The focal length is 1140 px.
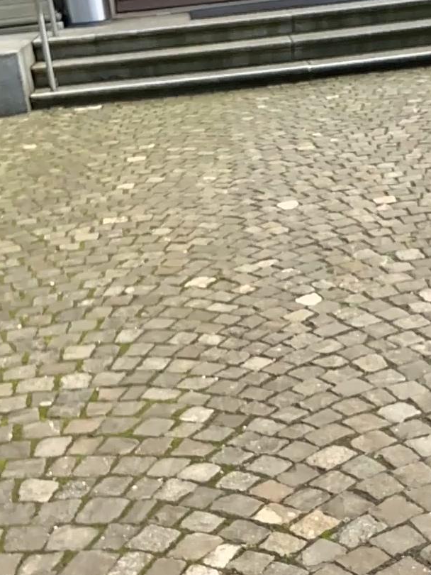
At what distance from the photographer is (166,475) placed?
2.65 metres

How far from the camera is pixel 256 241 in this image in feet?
14.1

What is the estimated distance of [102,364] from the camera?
11.0ft

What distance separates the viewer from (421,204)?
14.8 ft

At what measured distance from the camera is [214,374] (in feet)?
10.4

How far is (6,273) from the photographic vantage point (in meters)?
4.33

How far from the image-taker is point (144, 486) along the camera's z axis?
103 inches

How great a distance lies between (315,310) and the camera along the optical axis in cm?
353
